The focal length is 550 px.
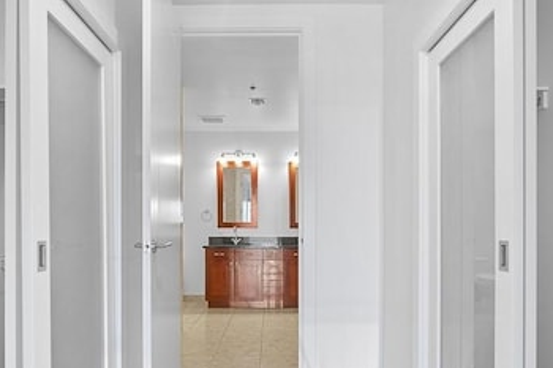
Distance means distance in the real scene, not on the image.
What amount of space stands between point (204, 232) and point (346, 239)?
5.09 meters

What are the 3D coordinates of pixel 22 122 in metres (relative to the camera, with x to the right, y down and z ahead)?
(-0.77, -0.18, 1.69)

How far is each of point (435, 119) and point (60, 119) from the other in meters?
1.57

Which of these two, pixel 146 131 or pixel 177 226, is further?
pixel 177 226

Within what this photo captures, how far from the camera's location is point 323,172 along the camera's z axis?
3.44 m

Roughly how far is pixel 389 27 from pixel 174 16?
123 centimetres

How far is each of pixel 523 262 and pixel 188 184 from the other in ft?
22.7

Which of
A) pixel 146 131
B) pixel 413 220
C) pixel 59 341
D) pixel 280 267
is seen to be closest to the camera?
pixel 59 341

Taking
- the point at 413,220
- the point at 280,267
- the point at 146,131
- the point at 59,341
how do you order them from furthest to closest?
the point at 280,267 → the point at 413,220 → the point at 146,131 → the point at 59,341

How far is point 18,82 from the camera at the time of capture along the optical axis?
5.60ft

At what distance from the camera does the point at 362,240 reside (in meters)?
3.42

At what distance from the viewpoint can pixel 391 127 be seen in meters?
3.23

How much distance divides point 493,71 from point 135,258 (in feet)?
6.25

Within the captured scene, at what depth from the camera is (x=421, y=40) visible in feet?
8.55

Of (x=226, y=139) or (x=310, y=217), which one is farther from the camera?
(x=226, y=139)

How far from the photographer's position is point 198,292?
814 centimetres

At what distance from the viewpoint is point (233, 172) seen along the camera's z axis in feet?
27.3

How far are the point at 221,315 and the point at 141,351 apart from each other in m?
3.86

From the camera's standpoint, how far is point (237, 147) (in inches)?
329

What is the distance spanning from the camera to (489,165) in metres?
1.92

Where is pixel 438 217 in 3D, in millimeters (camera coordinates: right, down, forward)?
(710, 150, 2423)

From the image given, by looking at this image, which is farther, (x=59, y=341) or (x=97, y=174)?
(x=97, y=174)

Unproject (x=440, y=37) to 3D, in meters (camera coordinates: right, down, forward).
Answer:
(0.70, -0.62, 2.45)
